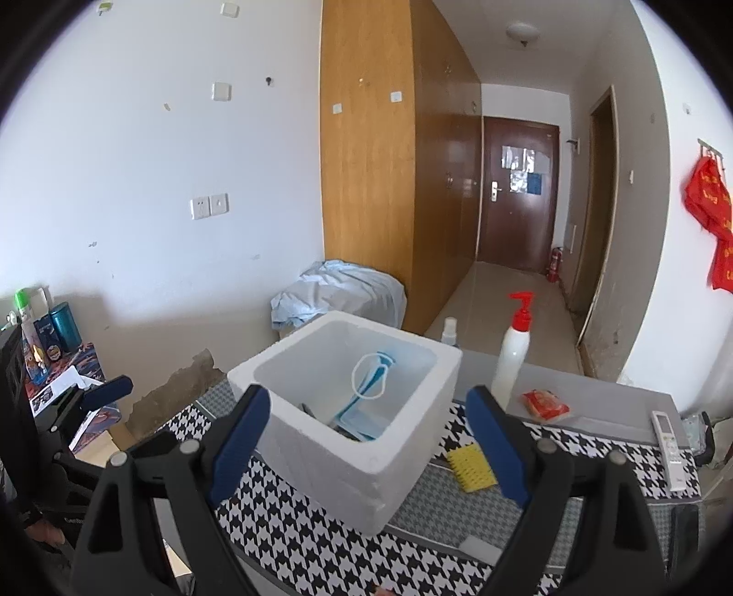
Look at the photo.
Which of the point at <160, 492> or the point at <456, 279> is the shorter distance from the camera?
Between the point at <160, 492> and the point at <456, 279>, the one that comes first in depth is the point at <160, 492>.
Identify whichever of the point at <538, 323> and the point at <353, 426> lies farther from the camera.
Comparing the point at <353, 426> and the point at <538, 323>, the more distant object is the point at <538, 323>.
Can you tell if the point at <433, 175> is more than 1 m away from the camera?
Yes.
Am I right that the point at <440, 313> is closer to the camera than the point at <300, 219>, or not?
No.
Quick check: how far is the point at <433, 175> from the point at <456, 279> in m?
As the crow flies, the point at <433, 175> to the point at <456, 279> is 1.38 m.
